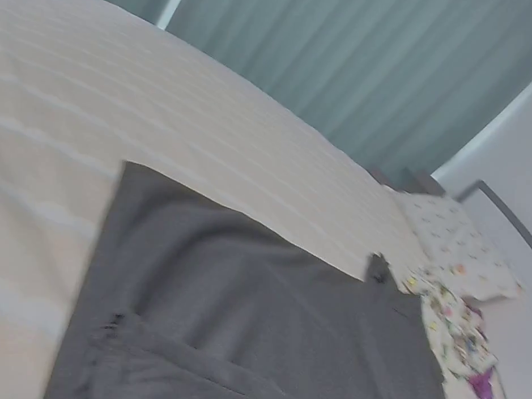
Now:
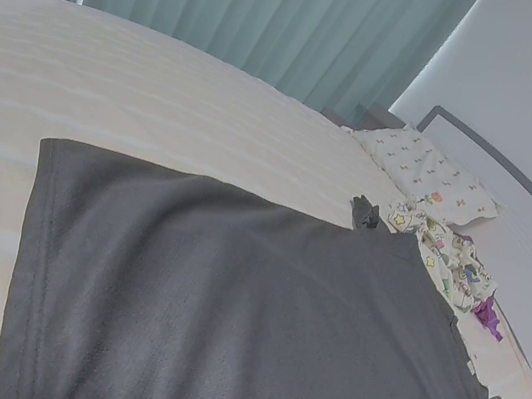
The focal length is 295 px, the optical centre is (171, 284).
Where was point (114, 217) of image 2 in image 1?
[165, 230]
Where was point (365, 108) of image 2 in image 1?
[410, 172]
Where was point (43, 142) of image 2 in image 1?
[123, 163]
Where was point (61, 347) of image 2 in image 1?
[116, 304]
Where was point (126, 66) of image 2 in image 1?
[193, 101]
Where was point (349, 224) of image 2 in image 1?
[360, 275]
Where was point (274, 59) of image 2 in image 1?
[332, 110]
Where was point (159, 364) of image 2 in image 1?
[177, 332]
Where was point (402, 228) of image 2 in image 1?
[413, 289]
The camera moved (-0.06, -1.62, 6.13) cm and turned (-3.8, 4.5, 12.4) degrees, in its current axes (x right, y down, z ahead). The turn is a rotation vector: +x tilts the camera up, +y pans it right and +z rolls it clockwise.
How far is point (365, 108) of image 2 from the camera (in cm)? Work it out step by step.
In image 1: (410, 172)
Lens distortion: too large to triangulate
Depth by eye ~ 145.7 cm
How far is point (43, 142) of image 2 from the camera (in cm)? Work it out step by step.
In image 1: (123, 163)
Lens distortion: too large to triangulate
Depth by eye ~ 16.9 cm
